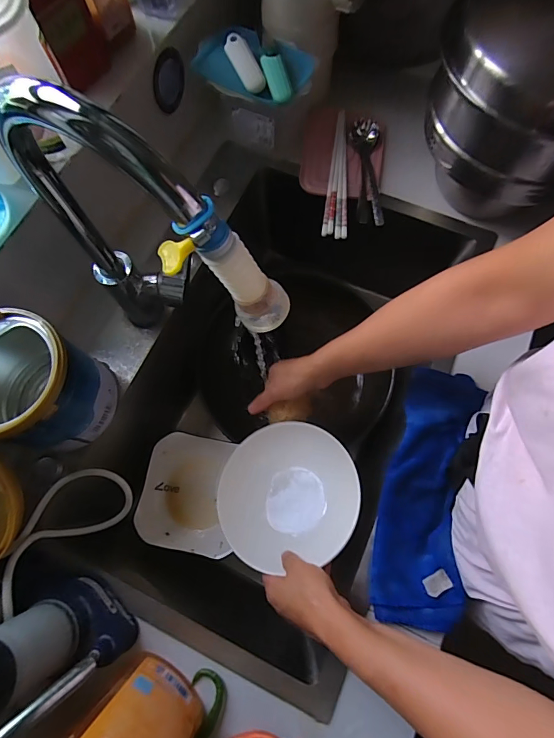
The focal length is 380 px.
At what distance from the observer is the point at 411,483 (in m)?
0.449

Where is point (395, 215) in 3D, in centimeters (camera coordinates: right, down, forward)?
(18.0, -23.2, 58.3)

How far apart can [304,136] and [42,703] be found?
2.323 ft

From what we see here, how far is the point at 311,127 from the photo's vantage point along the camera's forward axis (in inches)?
24.77

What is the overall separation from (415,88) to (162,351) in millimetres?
627

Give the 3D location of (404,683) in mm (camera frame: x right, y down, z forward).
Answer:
(101, 249, 304)

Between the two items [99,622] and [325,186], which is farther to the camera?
[325,186]

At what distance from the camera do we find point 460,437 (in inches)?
17.88

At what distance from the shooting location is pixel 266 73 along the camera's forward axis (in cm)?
49.4

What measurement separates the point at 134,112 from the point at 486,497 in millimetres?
627

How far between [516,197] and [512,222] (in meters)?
0.088

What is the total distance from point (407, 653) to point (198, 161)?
67.6 cm

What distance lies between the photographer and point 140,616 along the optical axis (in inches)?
16.69

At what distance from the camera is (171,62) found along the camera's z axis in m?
0.528

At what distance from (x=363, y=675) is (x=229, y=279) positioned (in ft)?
1.124

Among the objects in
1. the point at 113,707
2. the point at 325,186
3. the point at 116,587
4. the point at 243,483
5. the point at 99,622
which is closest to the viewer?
the point at 113,707

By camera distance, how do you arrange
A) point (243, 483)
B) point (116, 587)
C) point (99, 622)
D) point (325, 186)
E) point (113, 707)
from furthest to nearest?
point (325, 186) → point (243, 483) → point (116, 587) → point (99, 622) → point (113, 707)

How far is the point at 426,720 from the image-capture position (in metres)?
0.290

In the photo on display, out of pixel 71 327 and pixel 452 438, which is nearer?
pixel 452 438

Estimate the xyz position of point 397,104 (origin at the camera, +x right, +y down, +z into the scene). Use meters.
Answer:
(0.216, -0.474, 0.689)

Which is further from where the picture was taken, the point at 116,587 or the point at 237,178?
the point at 237,178

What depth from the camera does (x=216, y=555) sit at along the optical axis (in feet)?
1.763

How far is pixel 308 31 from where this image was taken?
553 mm
